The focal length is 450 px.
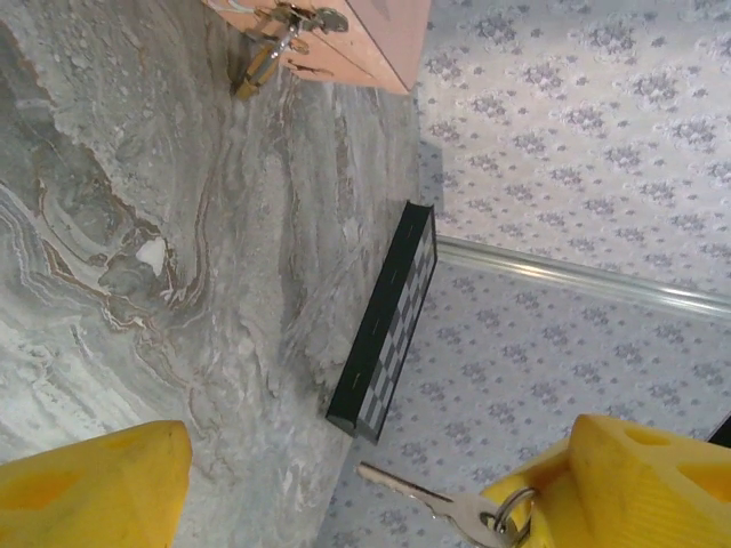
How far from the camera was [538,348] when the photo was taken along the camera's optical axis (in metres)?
0.853

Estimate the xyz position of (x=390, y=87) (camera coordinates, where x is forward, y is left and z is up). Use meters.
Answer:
(0.301, -0.013, 0.126)

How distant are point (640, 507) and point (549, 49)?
0.583 metres

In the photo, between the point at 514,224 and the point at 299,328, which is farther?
the point at 514,224

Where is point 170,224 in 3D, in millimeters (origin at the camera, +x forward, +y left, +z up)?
(246, 110, 28)

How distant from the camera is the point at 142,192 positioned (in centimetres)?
22.3

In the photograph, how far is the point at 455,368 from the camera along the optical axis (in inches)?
33.85

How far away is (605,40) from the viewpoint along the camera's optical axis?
503mm

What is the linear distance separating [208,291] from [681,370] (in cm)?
84.5

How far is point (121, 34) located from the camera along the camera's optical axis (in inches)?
7.57

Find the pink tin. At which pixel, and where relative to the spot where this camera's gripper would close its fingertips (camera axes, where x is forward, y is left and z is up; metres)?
(377, 41), offset (0.146, -0.002, 0.160)

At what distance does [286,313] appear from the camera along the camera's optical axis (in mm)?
404

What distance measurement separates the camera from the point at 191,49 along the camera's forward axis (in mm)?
231

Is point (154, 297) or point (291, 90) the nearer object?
point (154, 297)

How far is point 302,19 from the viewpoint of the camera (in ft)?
0.707

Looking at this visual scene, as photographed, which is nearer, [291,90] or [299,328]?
[291,90]

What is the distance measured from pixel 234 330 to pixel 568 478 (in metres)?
0.279

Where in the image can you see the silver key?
(440, 500)

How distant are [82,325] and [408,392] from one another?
703 mm

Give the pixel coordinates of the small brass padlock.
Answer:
(266, 58)
